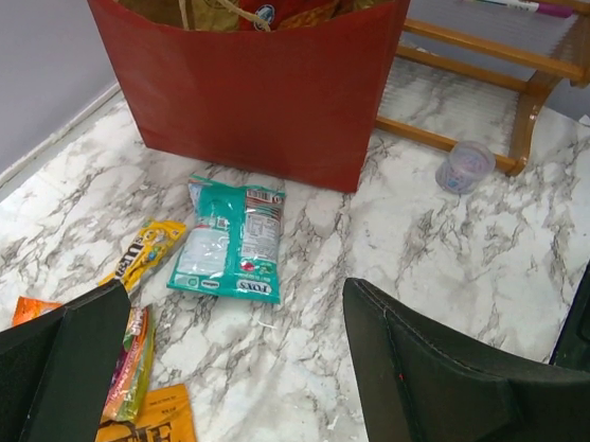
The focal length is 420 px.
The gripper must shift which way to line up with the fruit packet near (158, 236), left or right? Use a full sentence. The side of the gripper that the fruit packet near (158, 236) is on is the left.
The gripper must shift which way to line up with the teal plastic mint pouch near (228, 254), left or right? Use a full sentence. The side of the gripper that the teal plastic mint pouch near (228, 254) is on is the left.
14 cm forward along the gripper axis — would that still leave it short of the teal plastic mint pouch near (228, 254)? Yep
